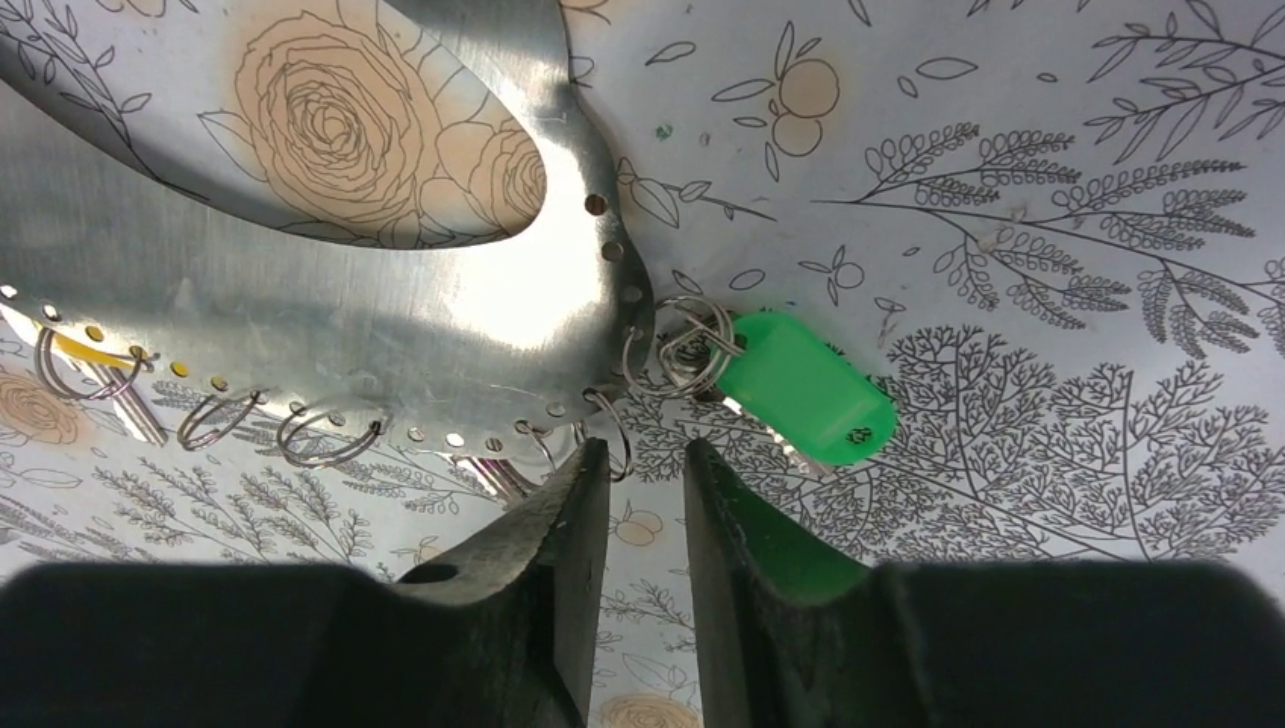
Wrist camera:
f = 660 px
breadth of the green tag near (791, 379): 2.1 cm.
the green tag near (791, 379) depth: 13.9 cm.
